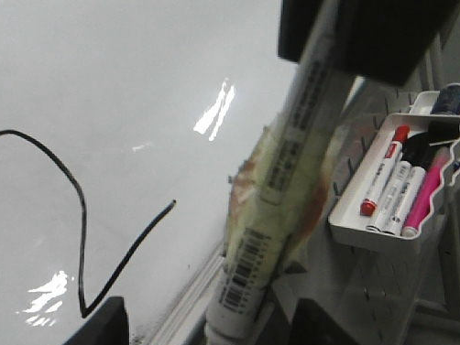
Point to the whiteboard, then give the depth in m. It may not be in the frame, in which case answer N/A.
Answer:
(x=99, y=82), 0.268 metres
